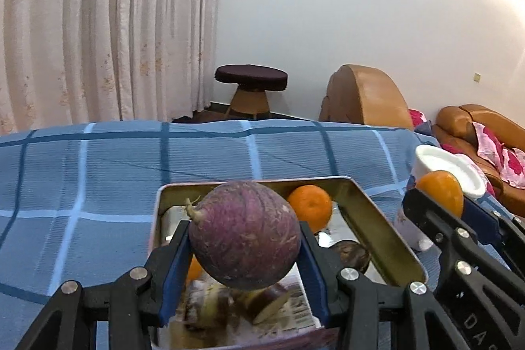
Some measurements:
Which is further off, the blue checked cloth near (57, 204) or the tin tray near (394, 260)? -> That would be the blue checked cloth.
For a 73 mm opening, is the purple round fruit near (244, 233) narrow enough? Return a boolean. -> True
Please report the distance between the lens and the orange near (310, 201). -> Close to 21.9 cm.
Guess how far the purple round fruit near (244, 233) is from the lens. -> About 8.4 cm from the camera.
